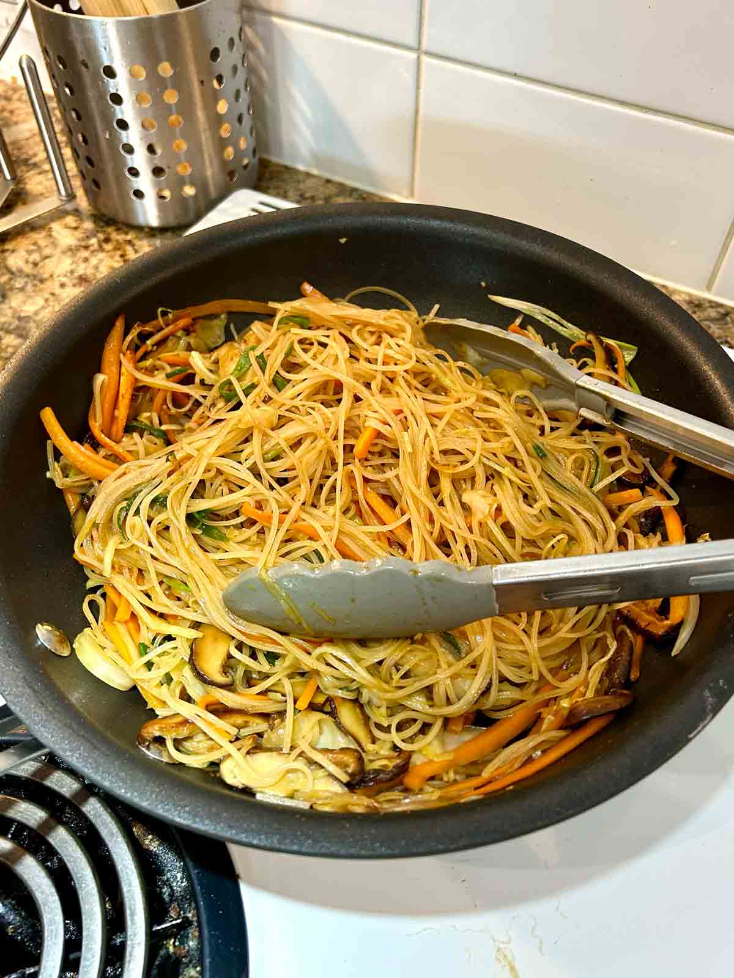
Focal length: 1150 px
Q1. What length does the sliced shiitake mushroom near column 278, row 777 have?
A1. Around 0.049 m

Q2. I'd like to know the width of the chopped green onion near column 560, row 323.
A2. Around 0.006 m

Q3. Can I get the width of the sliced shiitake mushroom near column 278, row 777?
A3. Around 0.015 m

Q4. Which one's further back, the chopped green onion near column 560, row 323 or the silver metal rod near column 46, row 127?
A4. The silver metal rod

